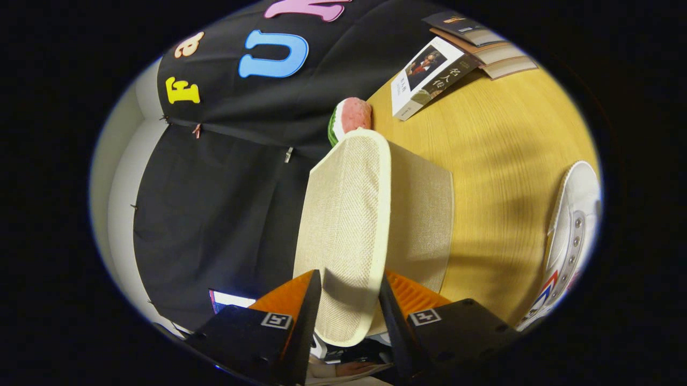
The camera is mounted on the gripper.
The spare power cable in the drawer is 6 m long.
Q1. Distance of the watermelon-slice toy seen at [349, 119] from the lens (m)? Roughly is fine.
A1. 0.48 m.

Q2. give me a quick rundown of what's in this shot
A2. A gripper is at the edge of a beige fabric bin on a wood-look table, with books, a white shoe and a watermelon-patterned item around it, and a black cloth with colourful letters alongside.

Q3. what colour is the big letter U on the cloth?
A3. The letter U is blue.

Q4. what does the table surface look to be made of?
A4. It looks like wood or a wood-grain laminate.

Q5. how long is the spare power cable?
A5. 6 m

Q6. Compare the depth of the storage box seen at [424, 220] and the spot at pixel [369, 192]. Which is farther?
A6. The storage box seen at [424, 220].

